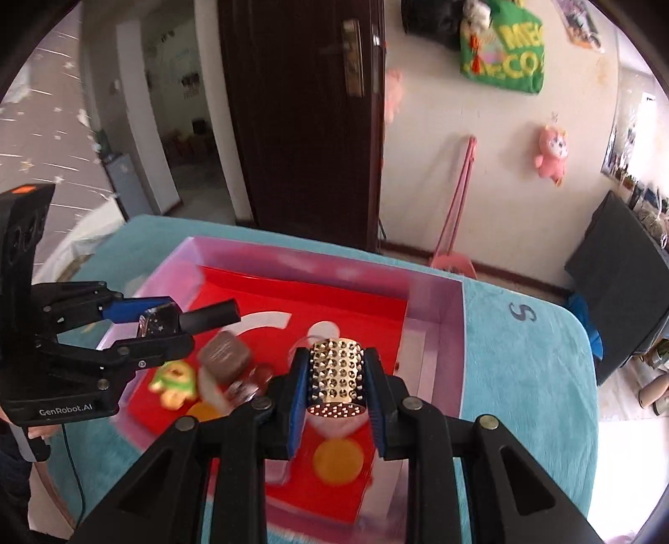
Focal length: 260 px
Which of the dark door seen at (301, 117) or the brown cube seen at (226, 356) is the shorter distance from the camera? The brown cube.
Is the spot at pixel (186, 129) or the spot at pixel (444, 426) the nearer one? The spot at pixel (444, 426).
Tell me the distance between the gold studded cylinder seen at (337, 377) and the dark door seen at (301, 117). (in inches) 37.9 in.
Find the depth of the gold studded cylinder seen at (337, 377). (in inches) 4.1 in.
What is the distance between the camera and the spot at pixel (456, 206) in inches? 40.9 in.
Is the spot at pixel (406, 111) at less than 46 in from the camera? Yes.
